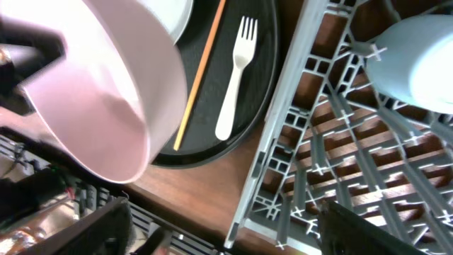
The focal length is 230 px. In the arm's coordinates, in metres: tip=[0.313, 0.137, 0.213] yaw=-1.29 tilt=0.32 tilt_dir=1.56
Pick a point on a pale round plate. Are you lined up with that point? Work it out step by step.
Pale round plate: pixel (172, 10)
Where the gripper would land: (266, 123)
Offset right in the picture ≈ -0.141 m
Offset up in the picture ≈ 0.108 m
Picture right, in the arm's axes = (cos(yaw), sin(yaw)) = (cos(-1.29), sin(-1.29)) = (0.277, -0.961)
Picture up, in the arm's axes = (-sin(yaw), cos(yaw)) = (0.961, 0.277)
Move = offset right × picture right + offset up × picture up = -0.141 × (0.277, -0.961) + 0.108 × (0.961, 0.277) = (0.065, 0.165) m
New position = tip + move = (0.313, 0.137) + (0.065, 0.165) = (0.378, 0.302) m
Distance to move = √(0.065² + 0.165²) = 0.177 m
Lined up (within 0.02 m)? 0.177 ≥ 0.02, so no
